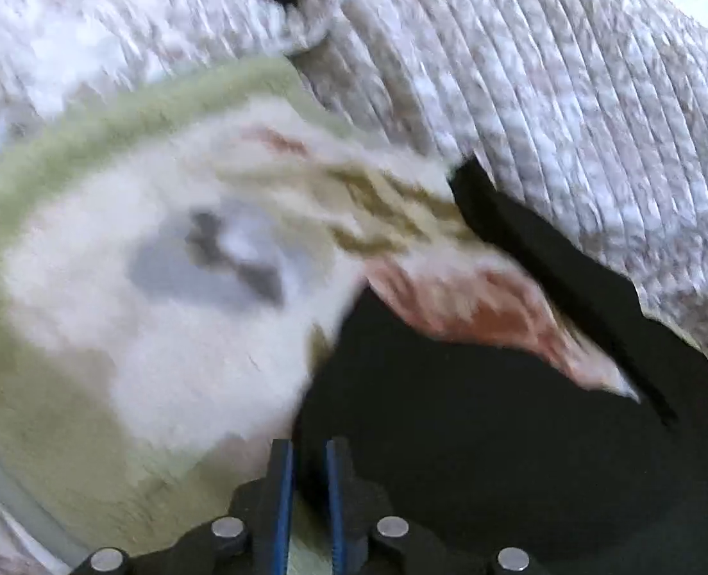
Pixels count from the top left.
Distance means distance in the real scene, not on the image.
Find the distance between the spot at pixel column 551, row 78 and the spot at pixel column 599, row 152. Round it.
around 12 cm

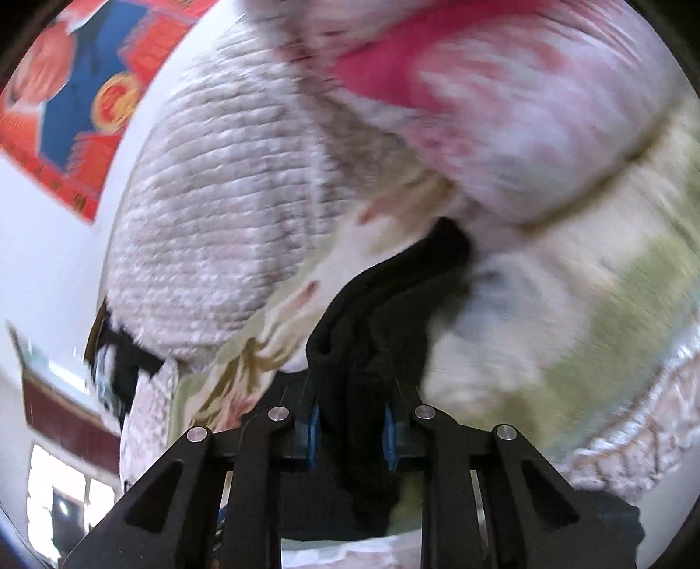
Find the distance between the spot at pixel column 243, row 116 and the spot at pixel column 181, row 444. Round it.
around 51 cm

